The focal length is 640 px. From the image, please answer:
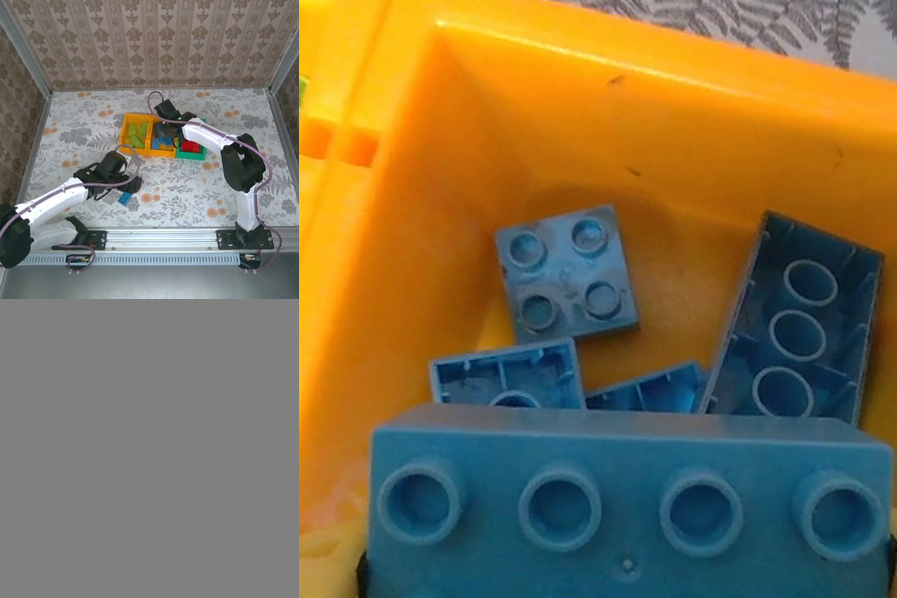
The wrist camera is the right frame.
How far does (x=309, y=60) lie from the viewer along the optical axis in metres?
0.148

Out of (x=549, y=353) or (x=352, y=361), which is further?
(x=549, y=353)

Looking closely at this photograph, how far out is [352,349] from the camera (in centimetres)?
11.8

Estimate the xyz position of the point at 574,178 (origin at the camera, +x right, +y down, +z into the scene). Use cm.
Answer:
(-0.7, -3.3, 17.9)

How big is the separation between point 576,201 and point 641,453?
11.9cm

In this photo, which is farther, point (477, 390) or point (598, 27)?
point (477, 390)

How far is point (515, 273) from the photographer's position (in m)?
0.163

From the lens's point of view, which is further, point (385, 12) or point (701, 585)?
point (385, 12)

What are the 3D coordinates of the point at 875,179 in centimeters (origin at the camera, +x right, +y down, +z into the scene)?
(5.2, -2.3, 12.0)

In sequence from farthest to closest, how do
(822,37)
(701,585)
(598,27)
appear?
1. (822,37)
2. (598,27)
3. (701,585)

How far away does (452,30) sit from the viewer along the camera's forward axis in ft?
0.375

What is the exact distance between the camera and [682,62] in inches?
4.29

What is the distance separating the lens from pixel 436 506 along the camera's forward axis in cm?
7.6

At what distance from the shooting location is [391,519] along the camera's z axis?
0.074 m

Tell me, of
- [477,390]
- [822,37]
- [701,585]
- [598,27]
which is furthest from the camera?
[822,37]

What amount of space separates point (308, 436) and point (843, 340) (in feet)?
0.368

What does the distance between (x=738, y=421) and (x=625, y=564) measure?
24 millimetres

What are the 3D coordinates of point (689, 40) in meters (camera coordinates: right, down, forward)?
(0.016, -0.044, 0.110)

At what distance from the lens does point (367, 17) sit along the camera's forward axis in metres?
0.117

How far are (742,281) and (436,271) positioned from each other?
68 mm

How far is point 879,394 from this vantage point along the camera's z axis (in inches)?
5.32

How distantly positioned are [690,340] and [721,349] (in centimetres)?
3.8

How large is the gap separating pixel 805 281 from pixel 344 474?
0.110 m
